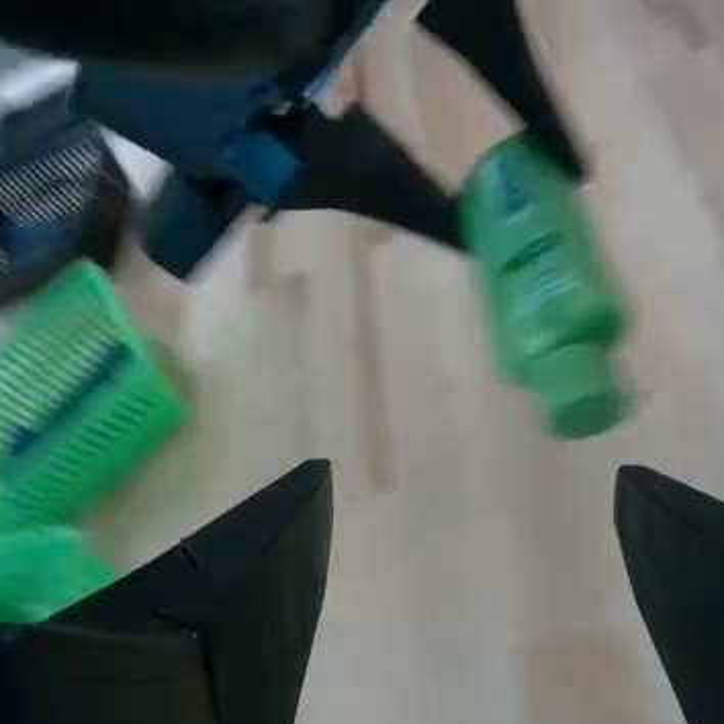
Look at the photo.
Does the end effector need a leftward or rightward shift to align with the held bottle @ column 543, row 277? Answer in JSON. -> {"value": "right"}
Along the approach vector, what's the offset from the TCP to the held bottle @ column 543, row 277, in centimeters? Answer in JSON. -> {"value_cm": 7.4}
